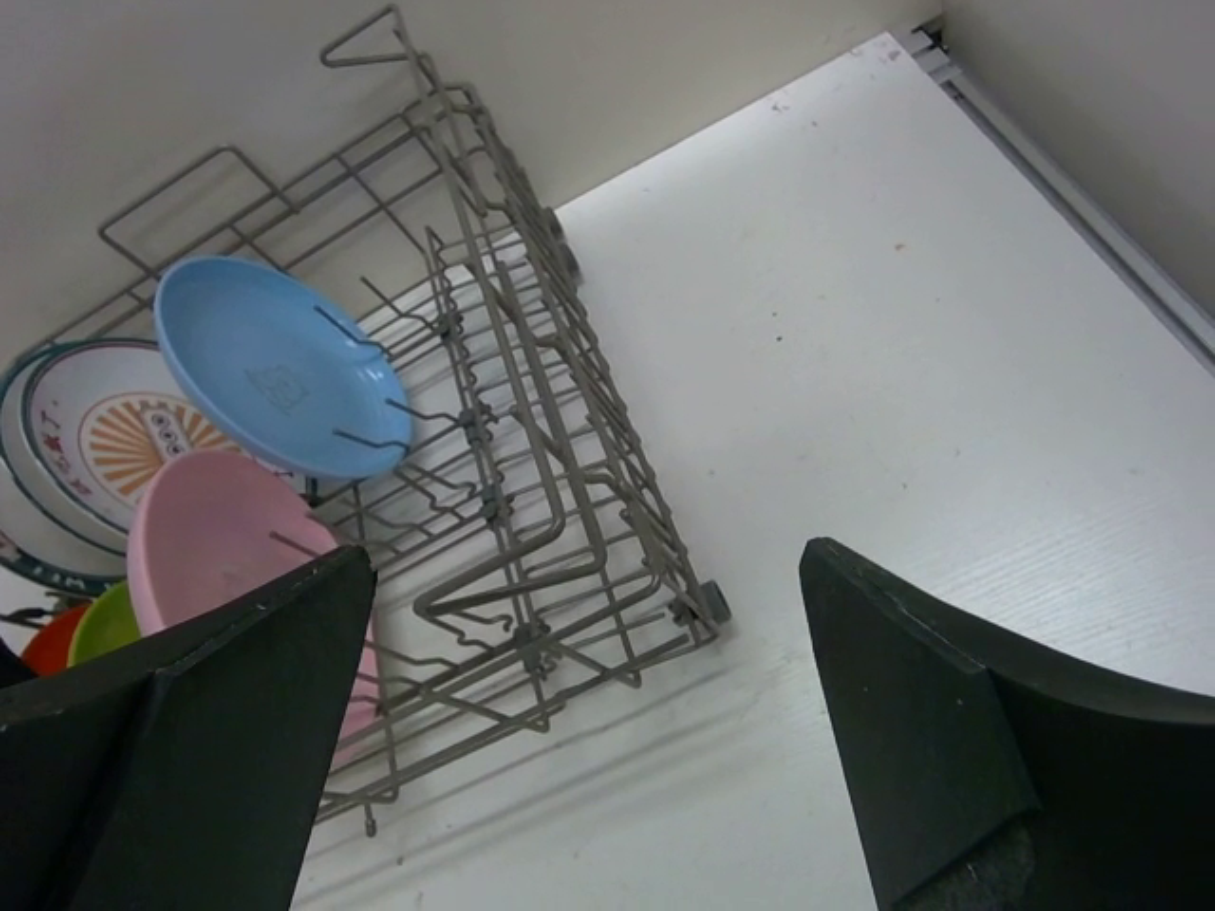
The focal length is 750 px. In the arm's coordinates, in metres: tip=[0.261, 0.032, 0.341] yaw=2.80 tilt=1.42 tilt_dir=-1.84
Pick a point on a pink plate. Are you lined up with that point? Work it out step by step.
Pink plate: at (221, 526)
Going straight down, the gripper lands at: (834, 772)
Offset right in the image ≈ -0.300 m
Offset up in the image ≈ 0.127 m
Image right, in the arm's axes = (cos(yaw), sin(yaw)) = (cos(2.80), sin(2.80)) = (-0.942, 0.335)
Image up, in the arm's axes = (-sin(yaw), cos(yaw)) = (-0.335, -0.942)
Move = offset right × image right + offset up × image up = -0.300 × (-0.942, 0.335) + 0.127 × (-0.335, -0.942) = (0.240, -0.220) m
New position = tip + move = (0.261, 0.032) + (0.240, -0.220) = (0.501, -0.188) m
Length of the move = √(0.240² + (-0.220)²) = 0.326 m
Lined up (within 0.02 m)? 0.326 ≥ 0.02, so no
